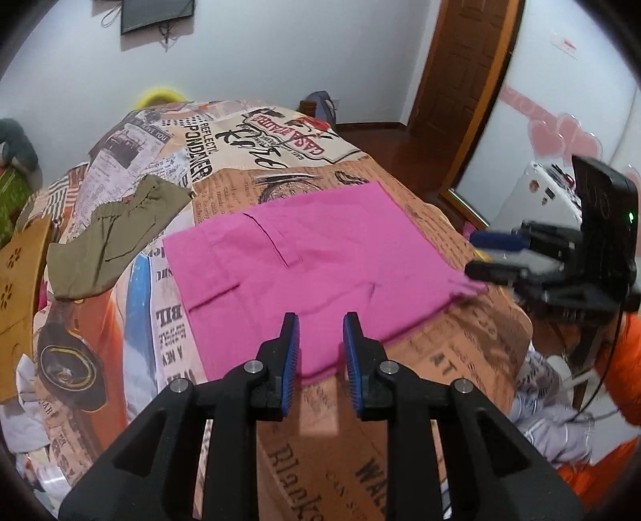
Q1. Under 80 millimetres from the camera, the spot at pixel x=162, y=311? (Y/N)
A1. N.

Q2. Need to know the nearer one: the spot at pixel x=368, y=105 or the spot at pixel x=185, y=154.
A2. Closer: the spot at pixel x=185, y=154

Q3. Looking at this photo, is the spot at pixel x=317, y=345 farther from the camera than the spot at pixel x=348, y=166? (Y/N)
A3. N.

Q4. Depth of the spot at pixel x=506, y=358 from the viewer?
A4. Somewhere near 176 millimetres.

